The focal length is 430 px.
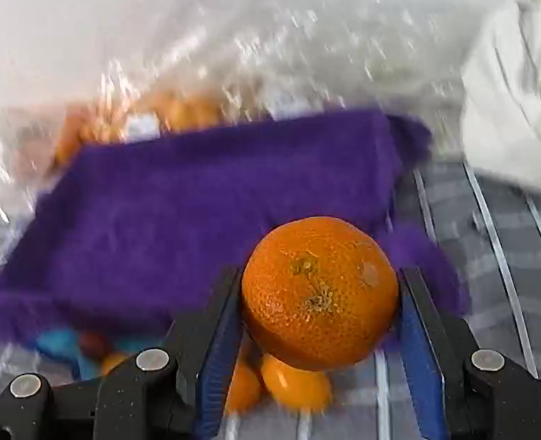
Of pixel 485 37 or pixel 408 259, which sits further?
pixel 485 37

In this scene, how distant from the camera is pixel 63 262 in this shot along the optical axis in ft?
1.230

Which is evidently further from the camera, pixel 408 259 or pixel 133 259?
pixel 133 259

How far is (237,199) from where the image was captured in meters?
0.381

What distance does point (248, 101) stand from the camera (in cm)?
44.4

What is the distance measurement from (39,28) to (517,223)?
0.613 metres

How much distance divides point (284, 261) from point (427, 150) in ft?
0.988

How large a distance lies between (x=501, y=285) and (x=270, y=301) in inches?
8.02

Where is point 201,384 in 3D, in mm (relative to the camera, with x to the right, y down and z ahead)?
(-13, 31, 76)

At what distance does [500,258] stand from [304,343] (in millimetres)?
210

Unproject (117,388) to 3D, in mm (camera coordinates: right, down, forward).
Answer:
(-28, 31, 72)

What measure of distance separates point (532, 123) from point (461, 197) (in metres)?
0.080

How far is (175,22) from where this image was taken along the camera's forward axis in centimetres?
47.1

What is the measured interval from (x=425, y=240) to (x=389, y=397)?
3.84 inches

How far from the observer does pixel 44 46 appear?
523 mm

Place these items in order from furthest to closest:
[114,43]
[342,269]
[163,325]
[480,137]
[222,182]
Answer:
[114,43] → [222,182] → [480,137] → [163,325] → [342,269]

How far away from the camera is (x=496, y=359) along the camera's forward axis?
73 millimetres

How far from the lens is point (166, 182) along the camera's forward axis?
428 mm

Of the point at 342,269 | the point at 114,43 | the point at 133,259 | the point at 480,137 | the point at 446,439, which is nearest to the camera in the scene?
the point at 446,439

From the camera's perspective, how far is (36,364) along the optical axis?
300 mm

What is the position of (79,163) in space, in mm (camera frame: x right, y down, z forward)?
(-213, -56, 448)

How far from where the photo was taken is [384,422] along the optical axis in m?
0.213

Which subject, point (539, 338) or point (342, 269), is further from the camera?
point (539, 338)
